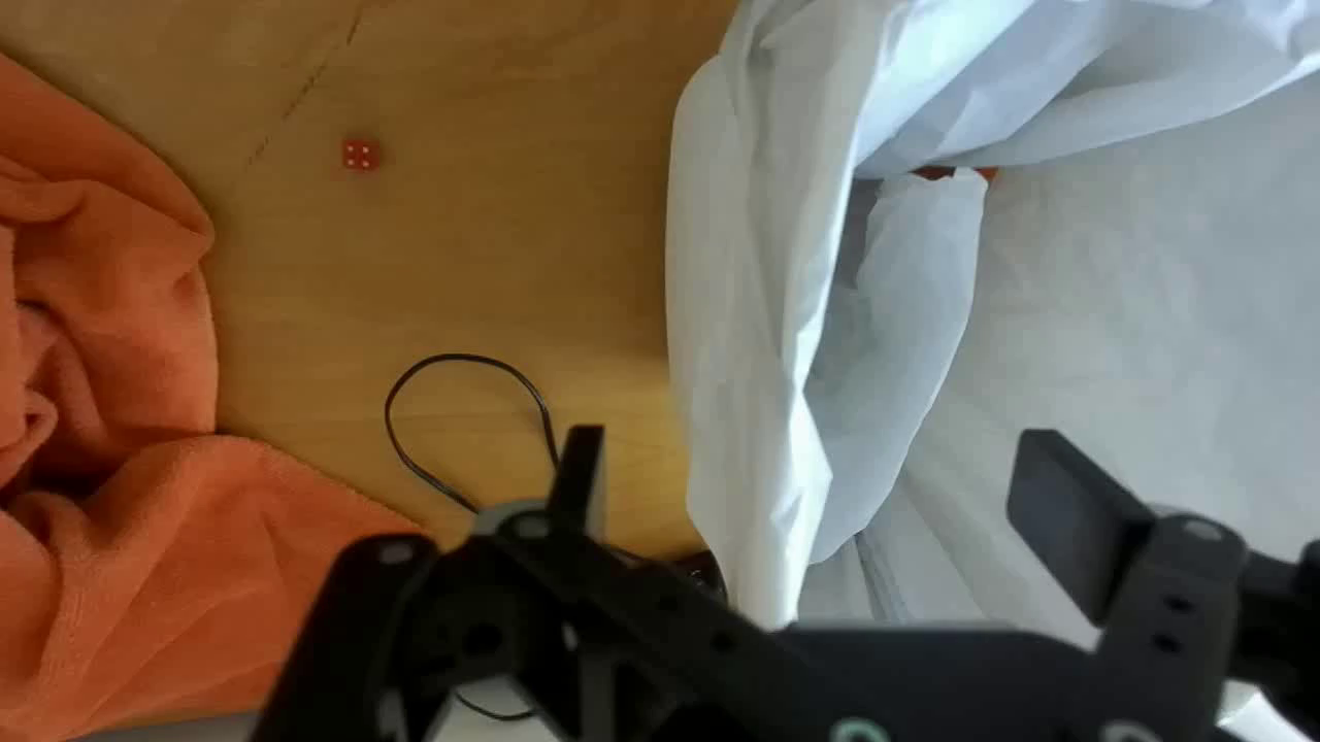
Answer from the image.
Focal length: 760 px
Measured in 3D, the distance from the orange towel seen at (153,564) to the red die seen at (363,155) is 230 millimetres.
